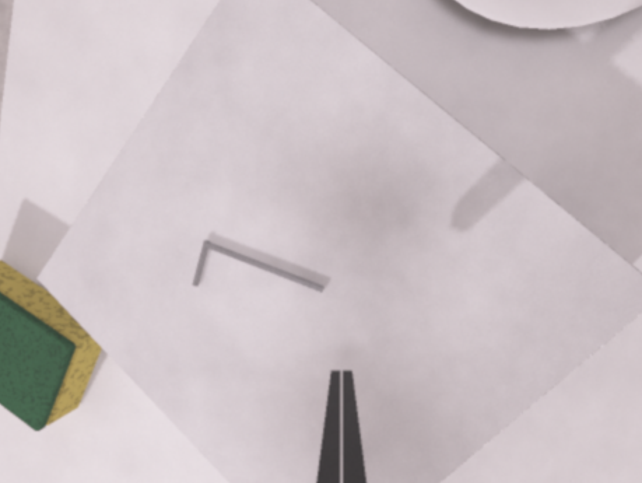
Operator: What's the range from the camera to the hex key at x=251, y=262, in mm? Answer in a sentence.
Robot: The estimated depth of the hex key at x=251, y=262 from the camera is 203 millimeters.
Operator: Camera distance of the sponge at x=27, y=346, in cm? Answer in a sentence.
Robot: Measured from the camera, the sponge at x=27, y=346 is 26.2 centimeters away.
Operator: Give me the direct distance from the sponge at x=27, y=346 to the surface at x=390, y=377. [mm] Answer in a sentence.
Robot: Taking depth into account, the sponge at x=27, y=346 and the surface at x=390, y=377 are 245 millimeters apart.
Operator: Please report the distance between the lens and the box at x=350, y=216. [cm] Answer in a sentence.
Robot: The box at x=350, y=216 has a depth from the camera of 19.0 centimeters.
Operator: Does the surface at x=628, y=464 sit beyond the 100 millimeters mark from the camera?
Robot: Yep
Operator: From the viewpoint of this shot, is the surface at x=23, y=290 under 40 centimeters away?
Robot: Yep
